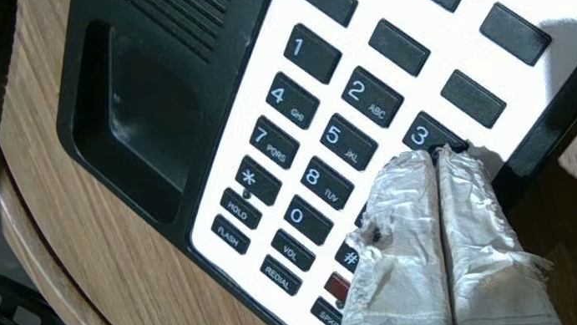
Question: Tell me the distance from the viewpoint to the spot at (192, 311). [centimetres] A rough figure will do.
Answer: 25 centimetres

Question: Which is nearer in depth, the spot at (488, 73) or the spot at (40, 48)?
Answer: the spot at (488, 73)

Question: I need to know which is nearer the camera, the spot at (484, 101) or the spot at (256, 185).
Answer: the spot at (484, 101)

